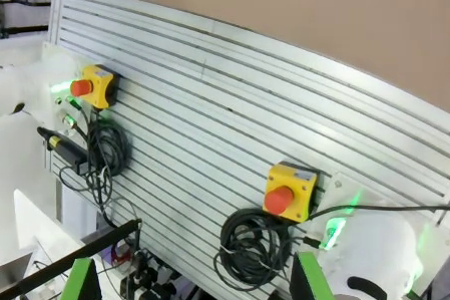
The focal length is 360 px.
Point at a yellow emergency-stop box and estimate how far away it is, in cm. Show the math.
Pixel: (291, 187)
Edges: (266, 185), (311, 196)
Apparent size = sqrt((311 - 266)^2 + (196 - 185)^2) = 46 px
Real size: about 7.6 cm
Distance from the camera = focal length * real size / apparent size = 360 * 7.6 / 46 = 59.5 cm
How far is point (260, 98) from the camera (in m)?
0.618
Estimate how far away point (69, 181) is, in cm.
103.8
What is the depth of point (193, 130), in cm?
72.8
